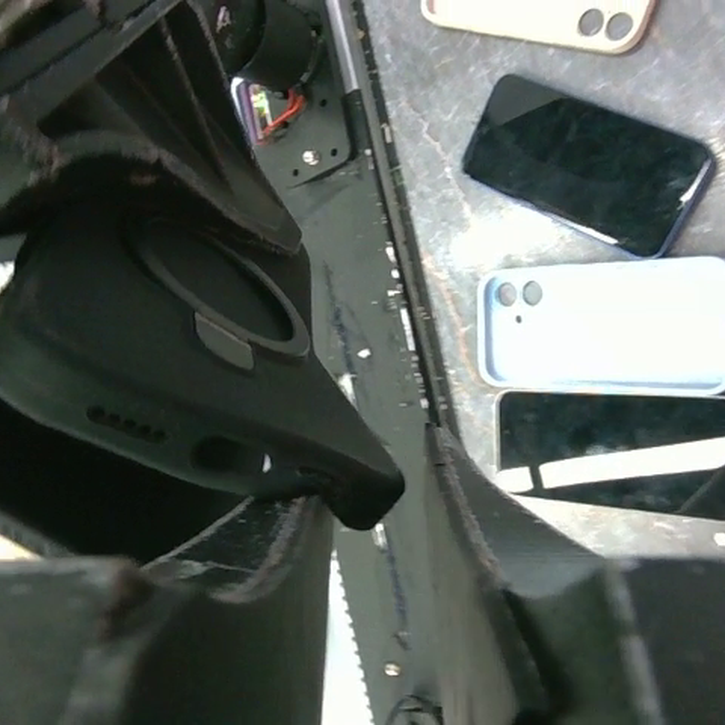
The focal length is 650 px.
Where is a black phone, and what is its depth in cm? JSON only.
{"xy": [621, 452], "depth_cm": 38.8}
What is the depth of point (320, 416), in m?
0.14
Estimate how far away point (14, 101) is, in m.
0.10
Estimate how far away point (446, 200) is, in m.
0.45
